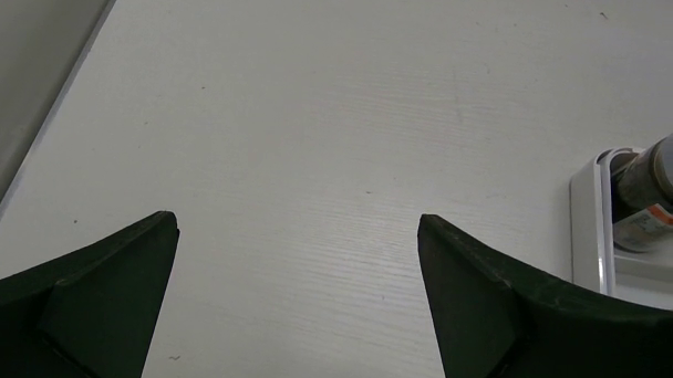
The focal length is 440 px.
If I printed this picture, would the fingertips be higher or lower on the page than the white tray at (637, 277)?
Higher.

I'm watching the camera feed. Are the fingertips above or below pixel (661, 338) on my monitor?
Above.

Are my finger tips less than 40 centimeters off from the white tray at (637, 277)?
Yes.

